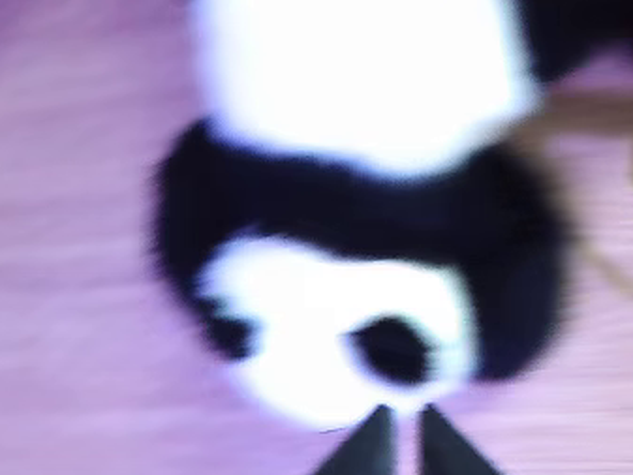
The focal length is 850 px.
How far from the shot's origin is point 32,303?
0.32 meters

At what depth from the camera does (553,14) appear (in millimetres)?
212

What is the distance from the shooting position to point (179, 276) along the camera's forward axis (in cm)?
27.7

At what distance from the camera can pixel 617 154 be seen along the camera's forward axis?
243 mm

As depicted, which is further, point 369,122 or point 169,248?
point 169,248

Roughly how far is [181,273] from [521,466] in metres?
0.12

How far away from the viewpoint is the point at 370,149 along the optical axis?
21.4cm

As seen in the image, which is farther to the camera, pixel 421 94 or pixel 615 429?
pixel 615 429

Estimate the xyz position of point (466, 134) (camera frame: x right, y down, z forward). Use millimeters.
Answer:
(38, -26, 212)

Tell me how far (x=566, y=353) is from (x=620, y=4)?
0.340ft

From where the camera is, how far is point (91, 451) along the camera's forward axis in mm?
315

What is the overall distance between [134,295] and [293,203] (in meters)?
0.10

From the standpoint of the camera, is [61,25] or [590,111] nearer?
[590,111]

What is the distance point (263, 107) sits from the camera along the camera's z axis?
222 millimetres

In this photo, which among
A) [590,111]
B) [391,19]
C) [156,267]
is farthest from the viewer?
[156,267]

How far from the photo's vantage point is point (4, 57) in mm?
307

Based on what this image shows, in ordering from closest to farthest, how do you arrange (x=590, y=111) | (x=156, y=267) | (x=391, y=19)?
(x=391, y=19) → (x=590, y=111) → (x=156, y=267)

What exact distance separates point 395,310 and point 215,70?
80 millimetres

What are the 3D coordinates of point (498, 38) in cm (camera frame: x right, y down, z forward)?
(4.5, -4.9, 20.8)

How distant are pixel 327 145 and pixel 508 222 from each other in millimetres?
57

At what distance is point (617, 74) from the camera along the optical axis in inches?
9.49

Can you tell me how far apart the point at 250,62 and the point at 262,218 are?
4.2 centimetres

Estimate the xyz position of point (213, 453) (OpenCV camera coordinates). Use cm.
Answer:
(-3.5, 7.5, 29.9)
